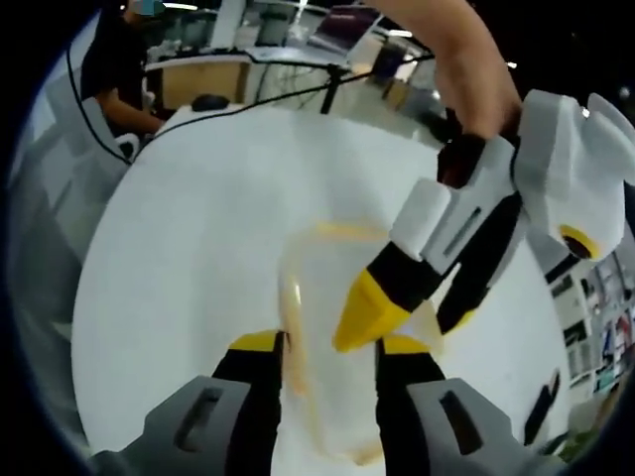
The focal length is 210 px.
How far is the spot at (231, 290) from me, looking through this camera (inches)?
It's 7.3 inches away.
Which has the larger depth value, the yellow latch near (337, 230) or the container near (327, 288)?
That's the yellow latch.
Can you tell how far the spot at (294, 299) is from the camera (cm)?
It's about 19.9 centimeters away.
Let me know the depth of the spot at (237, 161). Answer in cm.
Estimated at 29.4 centimeters.
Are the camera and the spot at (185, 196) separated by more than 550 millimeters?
no
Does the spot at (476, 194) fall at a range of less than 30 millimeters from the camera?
no
